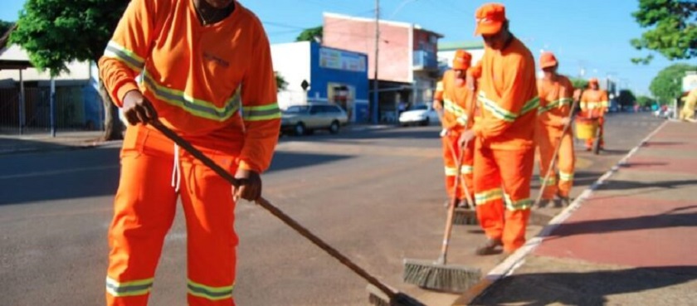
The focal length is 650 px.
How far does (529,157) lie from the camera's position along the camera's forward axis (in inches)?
205

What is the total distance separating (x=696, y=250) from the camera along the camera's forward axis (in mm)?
5297

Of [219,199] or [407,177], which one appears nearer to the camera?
[219,199]

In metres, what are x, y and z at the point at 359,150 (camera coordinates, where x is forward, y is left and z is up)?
(17.64, -0.30, 0.07)

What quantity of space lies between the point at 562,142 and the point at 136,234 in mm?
6662

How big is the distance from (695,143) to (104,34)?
61.6 feet

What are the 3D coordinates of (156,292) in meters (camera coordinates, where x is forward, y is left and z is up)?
(4.36, 1.28, -0.93)

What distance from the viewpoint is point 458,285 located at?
4.38 metres

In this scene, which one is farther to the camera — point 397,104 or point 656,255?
point 397,104

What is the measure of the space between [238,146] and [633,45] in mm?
17800

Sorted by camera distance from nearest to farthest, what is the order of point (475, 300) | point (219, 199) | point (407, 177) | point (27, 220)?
1. point (219, 199)
2. point (475, 300)
3. point (27, 220)
4. point (407, 177)

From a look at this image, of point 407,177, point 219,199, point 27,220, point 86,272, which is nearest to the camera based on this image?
point 219,199

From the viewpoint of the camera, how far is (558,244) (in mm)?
5414

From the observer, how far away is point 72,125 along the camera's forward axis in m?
28.7

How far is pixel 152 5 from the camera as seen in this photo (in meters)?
2.77

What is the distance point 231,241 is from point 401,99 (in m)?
48.1

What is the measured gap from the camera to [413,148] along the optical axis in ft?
61.5

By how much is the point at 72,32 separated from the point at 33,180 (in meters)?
8.91

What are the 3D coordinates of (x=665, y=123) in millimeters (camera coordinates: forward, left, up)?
(43562, -21110, 1932)

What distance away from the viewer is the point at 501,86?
205 inches

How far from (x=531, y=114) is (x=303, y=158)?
9.74 m

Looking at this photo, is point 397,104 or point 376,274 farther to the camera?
point 397,104

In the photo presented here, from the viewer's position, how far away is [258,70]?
2.95m
